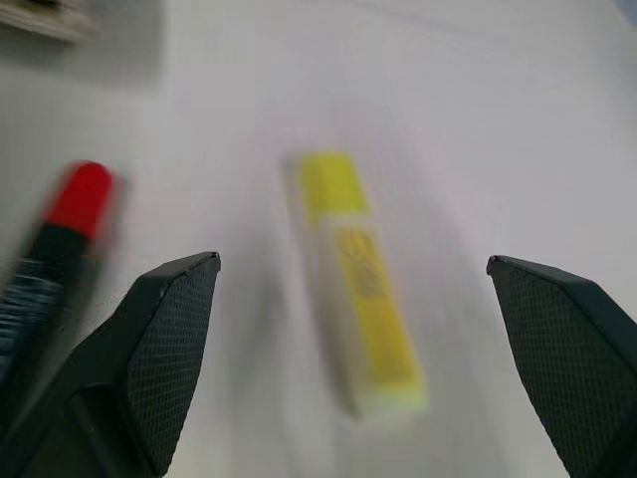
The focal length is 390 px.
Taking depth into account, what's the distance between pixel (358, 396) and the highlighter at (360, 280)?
Estimated: 4.3 centimetres.
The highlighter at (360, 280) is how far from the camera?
The camera is 15.7 centimetres from the highlighter at (360, 280).
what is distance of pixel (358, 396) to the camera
Its depth is about 13.9 centimetres.
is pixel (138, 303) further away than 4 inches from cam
No.
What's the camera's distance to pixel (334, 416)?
Around 13.4 centimetres.
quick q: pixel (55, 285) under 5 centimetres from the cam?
No.
